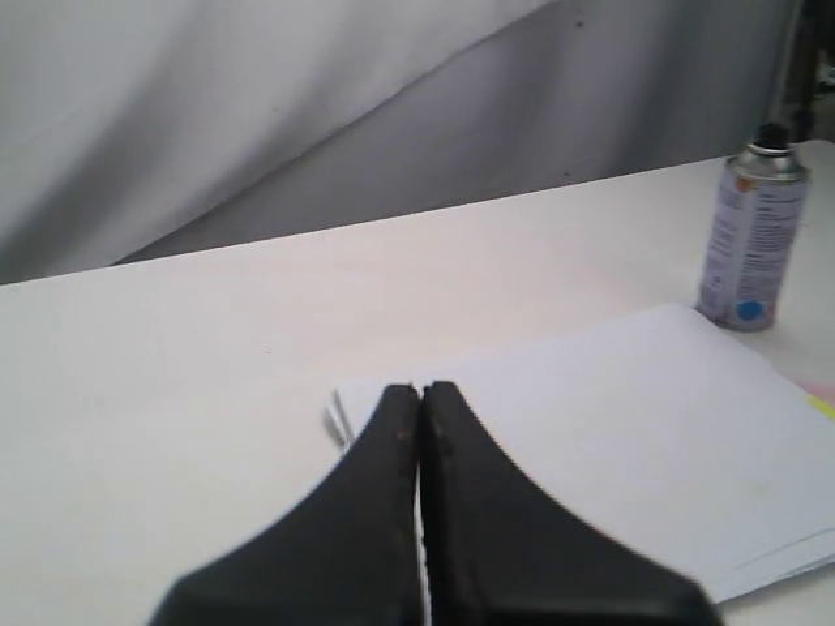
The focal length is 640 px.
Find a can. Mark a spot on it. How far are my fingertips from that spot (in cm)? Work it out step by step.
Where the fingertips would meet: at (424, 455), depth ≈ 12.0 cm
Can: at (761, 198), depth ≈ 47.6 cm
Forward = object depth - fingertip depth = 47.6 - 12.0 = 35.6 cm
Right of the fingertips ≈ 25.2 cm
Down from the fingertips ≈ -9.4 cm
Total distance = √(forward² + right² + down²) = √(35.6² + 25.2² + (-9.4)²) = 44.6 cm
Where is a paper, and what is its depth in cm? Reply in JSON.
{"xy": [654, 424], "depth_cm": 43.1}
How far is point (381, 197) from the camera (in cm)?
100.3
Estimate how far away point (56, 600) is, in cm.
33.2
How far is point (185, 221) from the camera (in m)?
0.91
